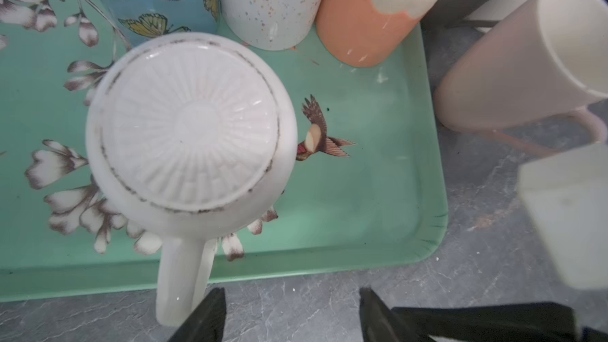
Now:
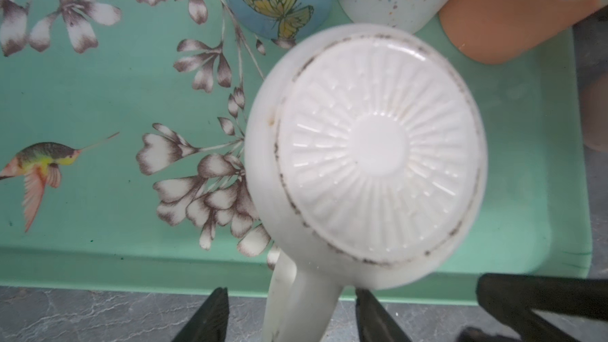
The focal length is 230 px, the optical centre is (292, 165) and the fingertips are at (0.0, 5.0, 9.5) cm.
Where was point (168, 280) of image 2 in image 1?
[58, 285]
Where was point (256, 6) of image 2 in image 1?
[133, 29]
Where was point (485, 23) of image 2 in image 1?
[344, 35]
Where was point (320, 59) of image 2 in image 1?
[125, 72]
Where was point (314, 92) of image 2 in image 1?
[128, 97]
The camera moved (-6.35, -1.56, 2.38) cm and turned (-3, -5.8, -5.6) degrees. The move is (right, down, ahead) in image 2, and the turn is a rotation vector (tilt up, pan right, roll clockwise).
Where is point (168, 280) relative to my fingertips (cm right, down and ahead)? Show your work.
Match in image 1: (58, 285)
Lens distortion: small
Corrected for the turn = (58, 285) rotated by (3, 5.8, 5.6) degrees = (97, 241)
Shift in x = 97 - 168 = -71 px
Pixels from centre = 97 - 292 = -195 px
Depth = (focal length · move right - pixels from centre · move ahead) / shift = (230 · (-6.35) - (-195) · 2.38) / (-71) = (-1460.5 - (-464.1)) / (-71) = -996.4 / (-71) = 14.0 cm
Right of the camera ≈ -7.5 cm
Down from the camera ≈ 6.5 cm
Offset = (right, down, depth) - fingertips = (-7.5, 6.5, 14.0) - (0.0, 5.0, 9.5) = (-7.5, 1.5, 4.5) cm
Between the fingers? no
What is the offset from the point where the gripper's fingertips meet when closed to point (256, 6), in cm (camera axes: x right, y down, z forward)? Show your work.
Match in image 1: (133, 29)
Lens distortion: small
Corrected for the turn = (133, 29) rotated by (3, 5.8, 5.6) degrees = (174, 7)
Shift in x = 174 - 256 = -82 px
Pixels from centre = 174 - 292 = -118 px
Depth = (focal length · move right - pixels from centre · move ahead) / shift = (230 · (-6.35) - (-118) · 2.38) / (-82) = (-1460.5 - (-280.84)) / (-82) = -1179.66 / (-82) = 14.4 cm
Right of the camera ≈ -2.3 cm
Down from the camera ≈ -9.4 cm
Offset = (right, down, depth) - fingertips = (-2.3, -9.4, 14.4) - (0.0, 5.0, 9.5) = (-2.3, -14.4, 4.9) cm
Between the fingers? no
